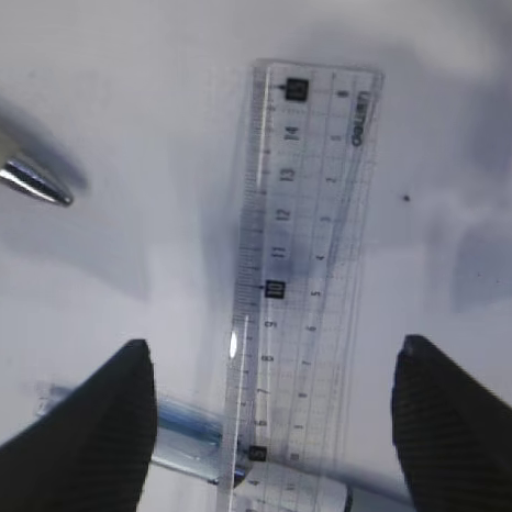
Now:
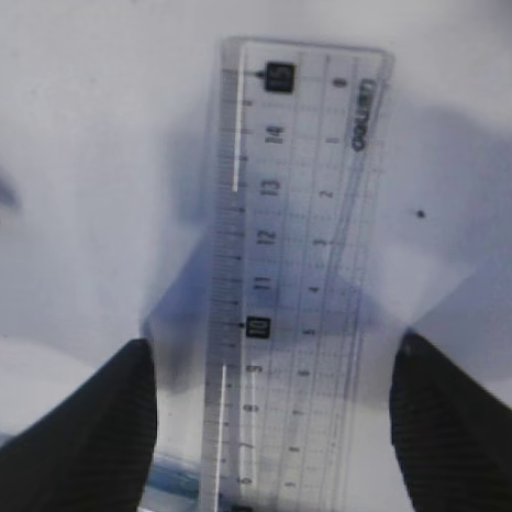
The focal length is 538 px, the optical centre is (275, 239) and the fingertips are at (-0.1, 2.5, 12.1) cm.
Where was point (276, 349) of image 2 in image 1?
[289, 308]
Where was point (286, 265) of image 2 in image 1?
[298, 237]
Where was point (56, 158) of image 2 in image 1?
[121, 151]
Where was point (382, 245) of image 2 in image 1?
[376, 222]
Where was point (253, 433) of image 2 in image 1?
[268, 380]
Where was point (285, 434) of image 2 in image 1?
[295, 382]
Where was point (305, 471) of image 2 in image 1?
[311, 415]
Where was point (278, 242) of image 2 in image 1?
[292, 218]
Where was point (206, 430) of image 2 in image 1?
[229, 376]
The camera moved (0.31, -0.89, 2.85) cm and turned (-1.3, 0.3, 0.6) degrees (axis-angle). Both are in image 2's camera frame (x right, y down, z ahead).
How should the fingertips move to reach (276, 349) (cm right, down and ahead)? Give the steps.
Match in image 1: (289, 308)
Lens distortion: small
Without the rotation = (289, 308) rotated by (1.3, -0.3, -0.6) degrees = (287, 295)
Shift in y = 295 - 349 = -54 px
Pixels from centre = 295 - 239 = 56 px
Depth = (focal length · move down - pixels from centre · move ahead) / shift = (538 · (-0.89) - 56 · 2.85) / (-54) = (-478.82 - 159.6) / (-54) = -638.42 / (-54) = 11.8 cm
Right of the camera = (x - centre x) · depth / focal length = (276 - 275) · 11.8 / 538 = 0.0 cm
Down from the camera = (y - centre y) · depth / focal length = (349 - 239) · 11.8 / 538 = 2.4 cm
Offset = (right, down, depth) - fingertips = (0.0, 2.4, 11.8) - (-0.1, 2.5, 12.1) = (0.1, -0.1, -0.3) cm
Is that point where the fingertips would close? yes
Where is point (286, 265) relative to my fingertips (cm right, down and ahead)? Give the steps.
Match in image 1: (298, 237)
Lens distortion: small
Without the rotation = (298, 237) rotated by (1.3, -0.3, -0.6) degrees = (295, 225)
Shift in y = 225 - 265 = -40 px
Pixels from centre = 225 - 239 = -14 px
Depth = (focal length · move down - pixels from centre · move ahead) / shift = (538 · (-0.89) - (-14) · 2.85) / (-40) = (-478.82 - (-39.9)) / (-40) = -438.92 / (-40) = 11.0 cm
Right of the camera = (x - centre x) · depth / focal length = (286 - 275) · 11.0 / 538 = 0.2 cm
Down from the camera = (y - centre y) · depth / focal length = (265 - 239) · 11.0 / 538 = 0.5 cm
Offset = (right, down, depth) - fingertips = (0.2, 0.5, 11.0) - (-0.1, 2.5, 12.1) = (0.3, -2.0, -1.1) cm
Is that point where the fingertips would close? no
